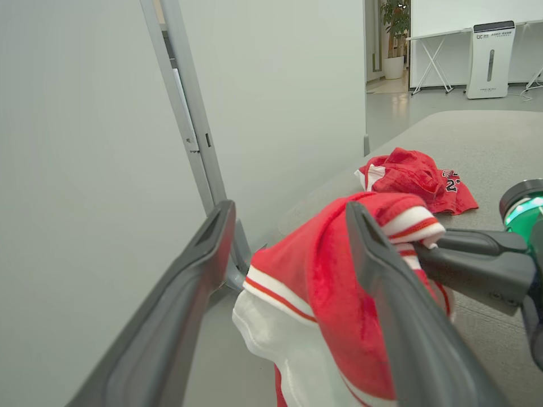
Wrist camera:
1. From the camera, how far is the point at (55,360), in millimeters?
around 544 millimeters
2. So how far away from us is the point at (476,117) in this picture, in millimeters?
around 900 millimeters
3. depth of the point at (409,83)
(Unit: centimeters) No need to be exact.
around 358 centimeters
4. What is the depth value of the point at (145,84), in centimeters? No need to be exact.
around 58 centimeters
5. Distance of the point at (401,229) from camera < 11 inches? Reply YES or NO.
YES
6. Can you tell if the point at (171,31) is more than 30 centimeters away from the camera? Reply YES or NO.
YES
